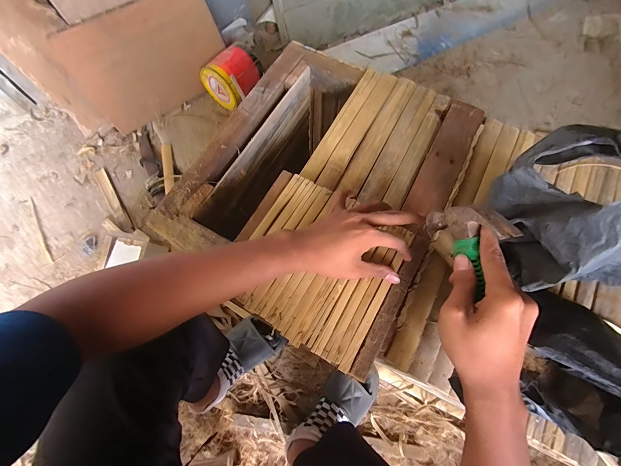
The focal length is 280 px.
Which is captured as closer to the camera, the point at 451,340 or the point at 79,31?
the point at 451,340

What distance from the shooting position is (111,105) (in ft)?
3.166

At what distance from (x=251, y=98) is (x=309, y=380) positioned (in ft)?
2.301

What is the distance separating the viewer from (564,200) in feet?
0.856

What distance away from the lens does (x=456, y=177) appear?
463mm

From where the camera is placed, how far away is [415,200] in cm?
45.0

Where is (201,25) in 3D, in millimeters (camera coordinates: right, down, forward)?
(-356, -675, 926)

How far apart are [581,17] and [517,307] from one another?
5.790 feet

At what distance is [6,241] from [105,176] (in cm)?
33.7

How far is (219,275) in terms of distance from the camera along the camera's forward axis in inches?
12.02

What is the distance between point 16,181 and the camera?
940 millimetres

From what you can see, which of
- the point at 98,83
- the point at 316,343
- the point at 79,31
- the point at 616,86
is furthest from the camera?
the point at 616,86

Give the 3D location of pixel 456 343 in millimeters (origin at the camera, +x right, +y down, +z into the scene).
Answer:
(136, 103, 264)

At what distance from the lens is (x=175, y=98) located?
40.09 inches

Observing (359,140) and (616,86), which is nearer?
(359,140)

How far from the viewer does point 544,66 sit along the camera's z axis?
3.953ft

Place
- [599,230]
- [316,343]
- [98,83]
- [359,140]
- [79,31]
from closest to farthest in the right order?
[599,230]
[316,343]
[359,140]
[79,31]
[98,83]

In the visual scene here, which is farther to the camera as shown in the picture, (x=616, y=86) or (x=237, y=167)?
(x=616, y=86)

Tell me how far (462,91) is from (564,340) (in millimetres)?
1092

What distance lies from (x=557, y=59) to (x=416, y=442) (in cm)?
156.6

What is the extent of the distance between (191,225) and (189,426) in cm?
58.9

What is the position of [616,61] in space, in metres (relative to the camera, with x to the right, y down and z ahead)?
(1.301, -0.731, 1.208)

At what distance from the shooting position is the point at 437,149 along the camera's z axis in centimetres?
48.1
